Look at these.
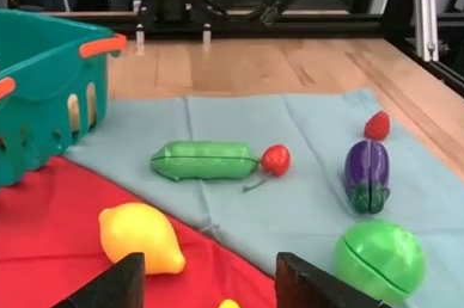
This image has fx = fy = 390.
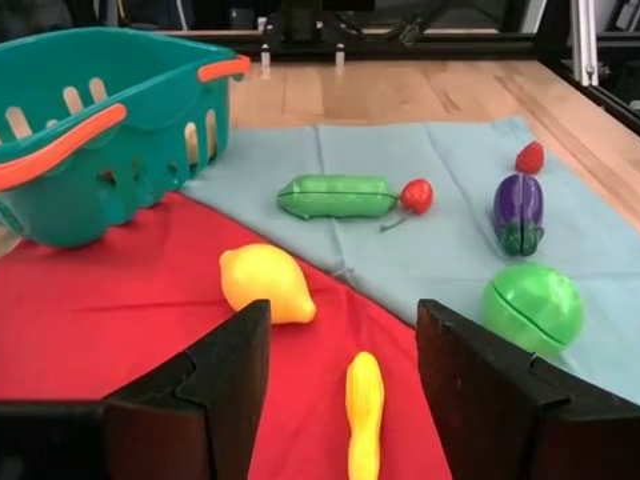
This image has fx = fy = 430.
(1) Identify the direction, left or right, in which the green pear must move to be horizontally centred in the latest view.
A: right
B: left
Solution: B
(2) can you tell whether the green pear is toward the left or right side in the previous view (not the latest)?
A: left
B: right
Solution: B
